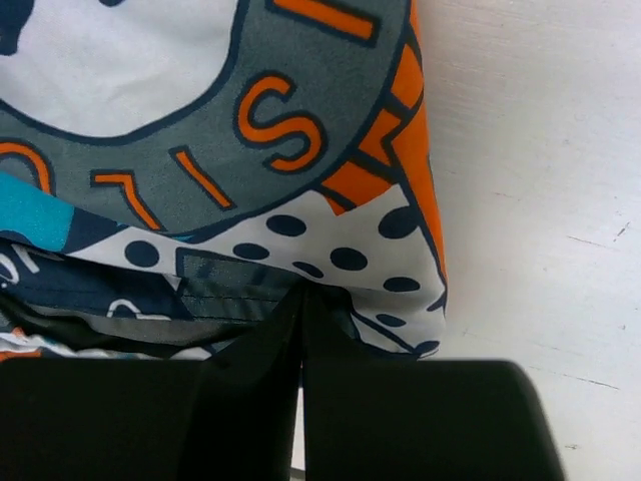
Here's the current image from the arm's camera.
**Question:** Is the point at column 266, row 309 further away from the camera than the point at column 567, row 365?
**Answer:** no

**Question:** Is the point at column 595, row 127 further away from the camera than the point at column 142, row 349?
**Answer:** no

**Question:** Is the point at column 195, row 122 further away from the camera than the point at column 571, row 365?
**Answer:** no

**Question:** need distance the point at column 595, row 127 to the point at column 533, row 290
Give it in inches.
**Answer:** 2.2

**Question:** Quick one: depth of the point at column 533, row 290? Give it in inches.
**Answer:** 5.2

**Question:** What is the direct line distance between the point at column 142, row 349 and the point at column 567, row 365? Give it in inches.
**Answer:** 6.5

